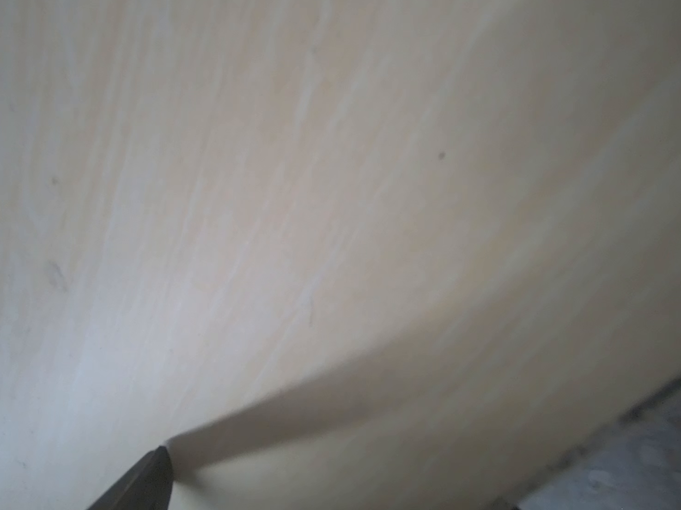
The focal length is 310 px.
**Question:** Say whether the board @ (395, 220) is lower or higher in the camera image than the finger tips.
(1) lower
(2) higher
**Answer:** 2

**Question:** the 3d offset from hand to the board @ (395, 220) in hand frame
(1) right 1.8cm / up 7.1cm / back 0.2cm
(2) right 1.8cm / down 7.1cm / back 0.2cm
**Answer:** 1

